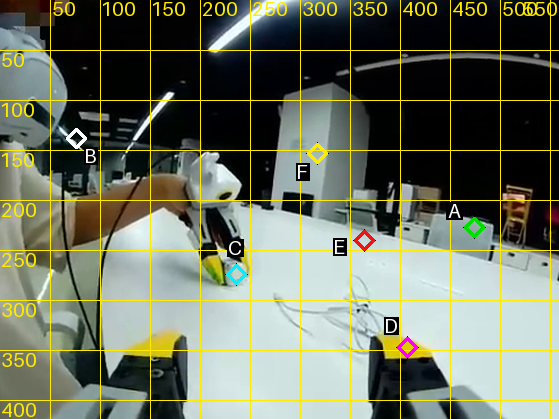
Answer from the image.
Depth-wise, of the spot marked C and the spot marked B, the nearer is the spot marked C.
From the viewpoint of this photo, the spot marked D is 83 mm away.
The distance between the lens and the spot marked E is 935 mm.
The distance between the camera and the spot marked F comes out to 3163 mm.
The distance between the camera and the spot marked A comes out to 1151 mm.
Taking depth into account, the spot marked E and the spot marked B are 6763 mm apart.
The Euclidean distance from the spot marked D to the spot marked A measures 1588 mm.
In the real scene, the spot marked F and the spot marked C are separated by 2983 mm, point to point.
